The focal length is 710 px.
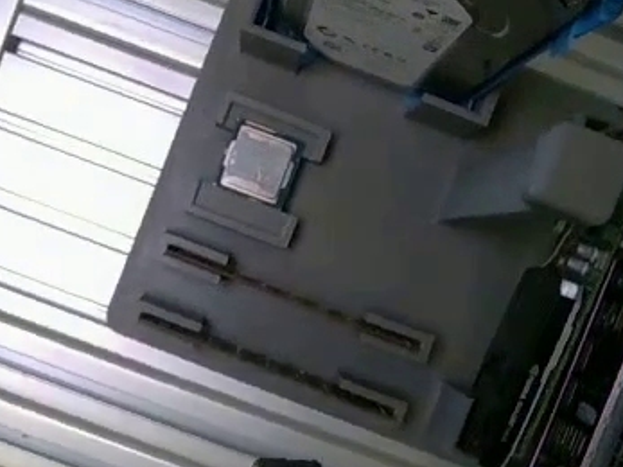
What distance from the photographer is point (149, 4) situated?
37.0 centimetres

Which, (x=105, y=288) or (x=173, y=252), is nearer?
(x=173, y=252)

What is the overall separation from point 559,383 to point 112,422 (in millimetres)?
236

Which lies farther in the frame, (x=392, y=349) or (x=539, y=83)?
(x=539, y=83)

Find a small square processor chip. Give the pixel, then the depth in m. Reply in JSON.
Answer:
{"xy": [259, 162], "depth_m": 0.356}

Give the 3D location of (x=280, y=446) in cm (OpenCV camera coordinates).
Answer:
(-1.7, 11.4, 37.5)

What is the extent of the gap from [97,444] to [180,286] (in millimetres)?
97

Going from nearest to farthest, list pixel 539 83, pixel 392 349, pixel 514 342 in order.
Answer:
1. pixel 514 342
2. pixel 392 349
3. pixel 539 83

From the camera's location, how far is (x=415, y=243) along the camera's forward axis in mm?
376

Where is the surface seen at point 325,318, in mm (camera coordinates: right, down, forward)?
(7, 44, 369)

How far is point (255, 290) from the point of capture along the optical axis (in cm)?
36.5

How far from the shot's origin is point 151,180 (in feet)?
1.22

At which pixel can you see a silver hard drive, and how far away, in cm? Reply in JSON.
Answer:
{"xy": [428, 6], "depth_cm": 27.0}

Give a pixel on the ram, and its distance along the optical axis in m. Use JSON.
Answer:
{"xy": [555, 354], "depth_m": 0.308}

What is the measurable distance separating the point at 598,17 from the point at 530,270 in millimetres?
137

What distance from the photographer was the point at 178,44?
37.1 cm

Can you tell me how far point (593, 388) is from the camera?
35.3 cm

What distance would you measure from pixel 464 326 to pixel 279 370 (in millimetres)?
99

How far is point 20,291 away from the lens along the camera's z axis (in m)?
0.36

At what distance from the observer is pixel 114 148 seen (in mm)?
367
